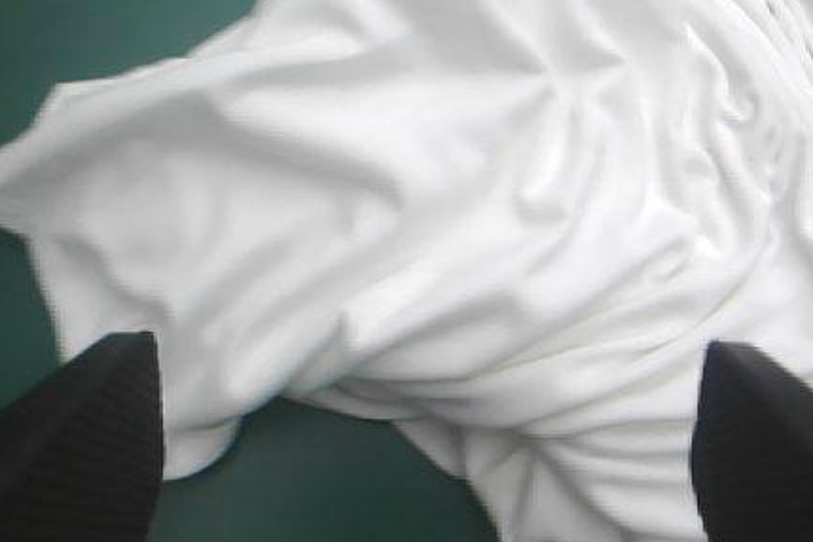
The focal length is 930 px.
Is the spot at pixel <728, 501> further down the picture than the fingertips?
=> yes
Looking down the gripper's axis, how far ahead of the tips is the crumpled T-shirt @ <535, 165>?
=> approximately 120 mm
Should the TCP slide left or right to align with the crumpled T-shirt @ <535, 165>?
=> right
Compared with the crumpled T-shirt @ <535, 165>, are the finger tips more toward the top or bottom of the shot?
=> bottom
